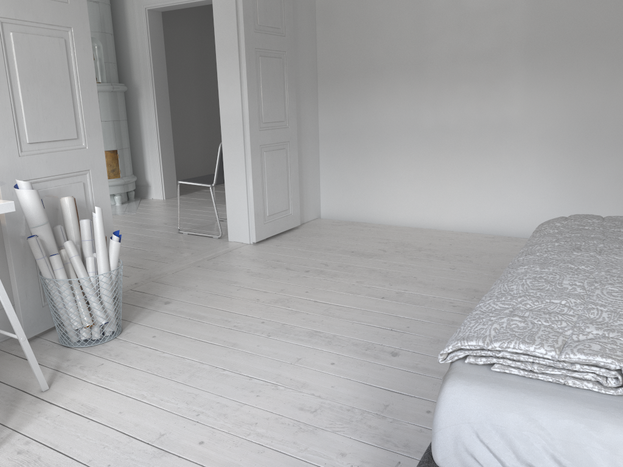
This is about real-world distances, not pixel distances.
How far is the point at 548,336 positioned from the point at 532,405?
0.17m

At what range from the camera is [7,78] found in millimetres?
2407

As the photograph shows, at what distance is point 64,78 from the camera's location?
269cm

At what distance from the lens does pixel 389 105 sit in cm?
464

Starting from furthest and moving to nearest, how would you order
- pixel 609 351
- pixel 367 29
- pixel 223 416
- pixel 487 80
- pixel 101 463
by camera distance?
pixel 367 29 > pixel 487 80 > pixel 223 416 > pixel 101 463 > pixel 609 351

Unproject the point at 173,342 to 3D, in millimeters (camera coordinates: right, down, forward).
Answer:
(-659, 526, 2568)

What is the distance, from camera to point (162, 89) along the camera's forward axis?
246 inches

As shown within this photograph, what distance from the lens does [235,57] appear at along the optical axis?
398 centimetres

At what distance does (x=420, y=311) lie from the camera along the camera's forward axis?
284 centimetres

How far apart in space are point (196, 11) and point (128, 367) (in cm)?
662

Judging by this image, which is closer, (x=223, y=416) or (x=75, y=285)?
(x=223, y=416)

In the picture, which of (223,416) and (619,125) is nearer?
(223,416)

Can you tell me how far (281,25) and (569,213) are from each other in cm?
266

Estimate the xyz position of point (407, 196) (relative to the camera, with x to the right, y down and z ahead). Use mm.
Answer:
(846, -306, 4731)

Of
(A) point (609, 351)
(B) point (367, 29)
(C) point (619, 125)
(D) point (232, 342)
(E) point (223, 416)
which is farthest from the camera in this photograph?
(B) point (367, 29)

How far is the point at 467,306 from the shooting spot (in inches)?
114

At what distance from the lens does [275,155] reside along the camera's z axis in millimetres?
4374

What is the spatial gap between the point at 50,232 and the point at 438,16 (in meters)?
3.31

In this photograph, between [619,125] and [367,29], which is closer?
[619,125]

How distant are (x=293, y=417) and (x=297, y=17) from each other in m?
3.62

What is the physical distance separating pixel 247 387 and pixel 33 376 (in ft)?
3.06

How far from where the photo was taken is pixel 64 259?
2.57m

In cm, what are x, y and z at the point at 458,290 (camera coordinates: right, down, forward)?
(85, 34, 313)
